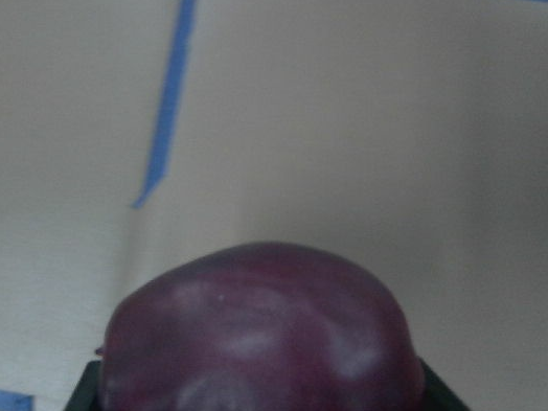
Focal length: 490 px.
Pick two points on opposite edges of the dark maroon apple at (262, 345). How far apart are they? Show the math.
Actual span: about 10.2 cm
Opposite edges: (104, 345), (411, 345)
Span in pixels = 411 - 104 = 307 px
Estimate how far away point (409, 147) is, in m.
0.24
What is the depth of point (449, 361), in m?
0.23
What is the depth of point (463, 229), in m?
0.23
